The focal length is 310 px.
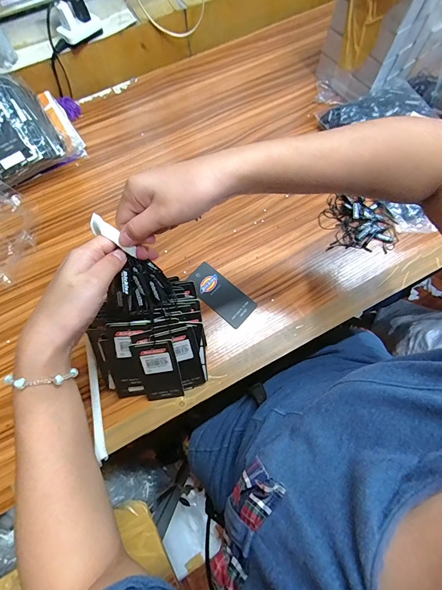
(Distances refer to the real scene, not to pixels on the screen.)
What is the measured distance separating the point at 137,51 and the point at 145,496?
83.9 cm

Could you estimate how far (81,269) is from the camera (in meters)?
0.26

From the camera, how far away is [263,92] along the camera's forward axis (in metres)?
0.60

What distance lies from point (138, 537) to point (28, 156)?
21.97 inches

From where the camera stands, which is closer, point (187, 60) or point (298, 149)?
point (298, 149)

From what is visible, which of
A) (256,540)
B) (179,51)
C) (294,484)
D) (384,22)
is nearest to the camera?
(256,540)

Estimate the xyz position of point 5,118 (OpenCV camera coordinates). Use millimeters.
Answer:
(-324, -265, 458)

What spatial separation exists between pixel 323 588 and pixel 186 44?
0.84 meters

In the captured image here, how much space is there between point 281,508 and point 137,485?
0.41 m

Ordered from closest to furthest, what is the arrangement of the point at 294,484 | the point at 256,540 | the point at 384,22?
the point at 256,540 < the point at 294,484 < the point at 384,22

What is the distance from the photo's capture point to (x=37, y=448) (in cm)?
23.2

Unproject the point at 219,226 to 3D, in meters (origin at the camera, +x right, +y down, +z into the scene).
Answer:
(-0.003, -0.113, 0.504)

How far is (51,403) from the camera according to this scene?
0.786 ft

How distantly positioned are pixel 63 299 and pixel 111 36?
0.58m

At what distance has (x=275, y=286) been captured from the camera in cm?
46.4

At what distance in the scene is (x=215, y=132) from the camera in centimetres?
57.2

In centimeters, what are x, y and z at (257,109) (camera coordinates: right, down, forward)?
(7.1, -35.5, 58.6)

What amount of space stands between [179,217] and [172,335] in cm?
14.4

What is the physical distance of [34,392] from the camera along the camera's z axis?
232 millimetres

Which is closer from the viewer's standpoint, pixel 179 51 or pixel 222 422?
pixel 222 422

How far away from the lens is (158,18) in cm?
57.0

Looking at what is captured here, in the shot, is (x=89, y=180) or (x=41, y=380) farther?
(x=89, y=180)

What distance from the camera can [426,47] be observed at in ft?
1.83
